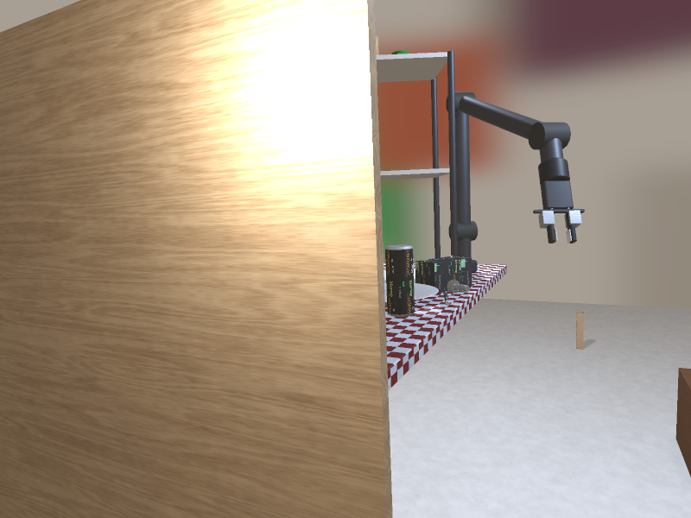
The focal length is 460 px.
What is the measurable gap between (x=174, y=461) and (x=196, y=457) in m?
0.052

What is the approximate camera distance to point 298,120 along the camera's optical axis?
56.0 centimetres

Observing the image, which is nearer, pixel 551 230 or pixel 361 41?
pixel 361 41

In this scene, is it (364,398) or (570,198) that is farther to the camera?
(570,198)

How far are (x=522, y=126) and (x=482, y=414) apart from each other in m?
1.865

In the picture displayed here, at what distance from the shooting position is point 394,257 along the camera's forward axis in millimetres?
859

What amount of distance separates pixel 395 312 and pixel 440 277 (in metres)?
0.257

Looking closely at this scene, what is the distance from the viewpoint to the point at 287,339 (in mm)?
607

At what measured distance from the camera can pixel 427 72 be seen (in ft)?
4.252

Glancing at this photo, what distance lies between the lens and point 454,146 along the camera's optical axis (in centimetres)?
118.4

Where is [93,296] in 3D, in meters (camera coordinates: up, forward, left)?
(-0.064, 0.786, 0.432)

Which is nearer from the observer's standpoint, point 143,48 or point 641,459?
point 143,48

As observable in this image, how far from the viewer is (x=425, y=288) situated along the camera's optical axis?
1.071 metres

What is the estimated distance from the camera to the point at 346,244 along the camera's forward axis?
550mm

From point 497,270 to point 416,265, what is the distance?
40.2cm

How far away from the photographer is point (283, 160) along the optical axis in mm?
576

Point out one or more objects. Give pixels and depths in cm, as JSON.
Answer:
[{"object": "bolt", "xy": [456, 287], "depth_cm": 106.6}, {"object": "can", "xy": [400, 281], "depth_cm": 86.1}]

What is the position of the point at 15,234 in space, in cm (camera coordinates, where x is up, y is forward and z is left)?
(4.7, 87.2, 62.7)
